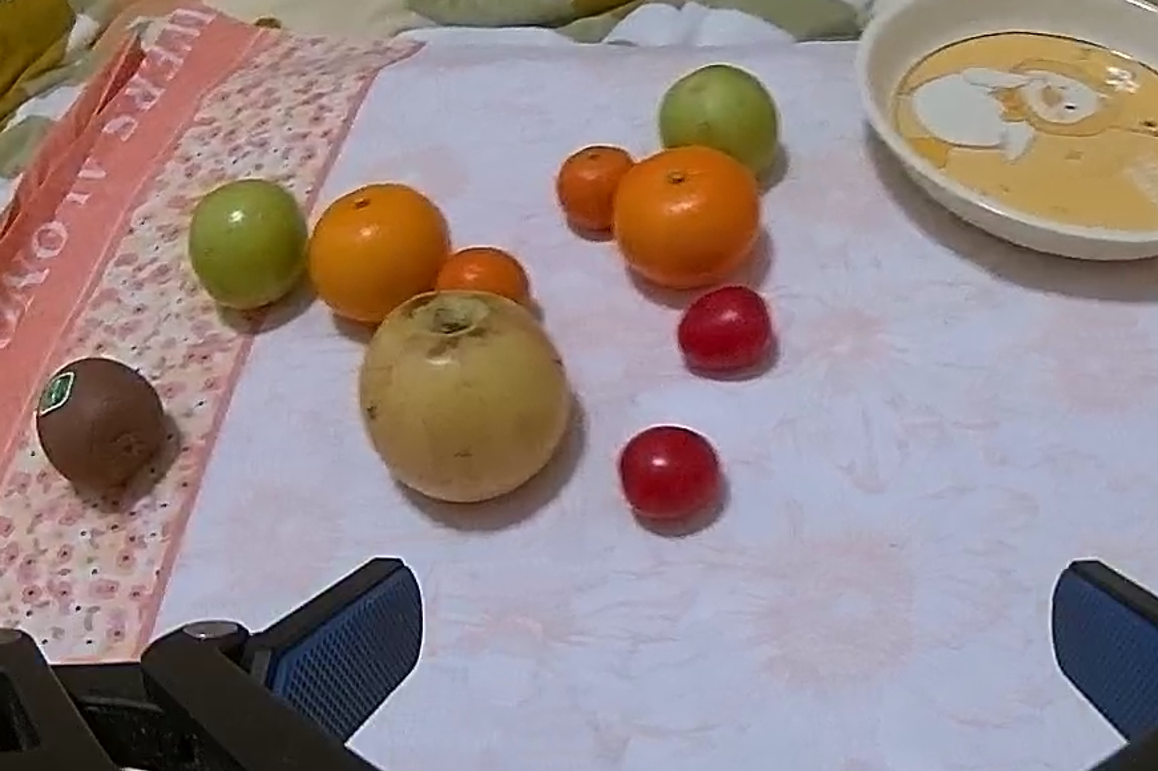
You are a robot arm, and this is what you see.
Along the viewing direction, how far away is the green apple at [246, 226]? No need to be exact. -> 15 in.
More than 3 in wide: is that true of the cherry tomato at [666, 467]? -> No.
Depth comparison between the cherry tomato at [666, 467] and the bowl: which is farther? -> The bowl, I'd say.
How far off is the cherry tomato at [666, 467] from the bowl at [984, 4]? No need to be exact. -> My estimate is 12 in.
